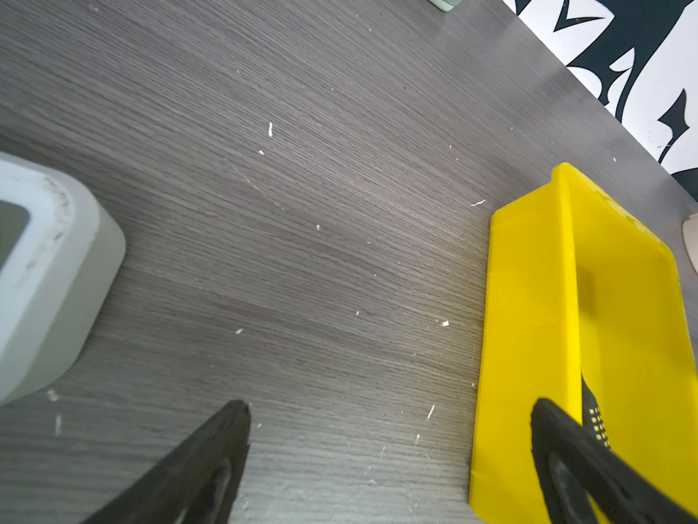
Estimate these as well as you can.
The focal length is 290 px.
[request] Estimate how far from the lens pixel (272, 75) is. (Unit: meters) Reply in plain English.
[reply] 0.202m or so.
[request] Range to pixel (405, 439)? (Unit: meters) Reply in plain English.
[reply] Around 0.179m.
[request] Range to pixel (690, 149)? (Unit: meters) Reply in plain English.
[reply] Roughly 0.507m from the viewpoint.
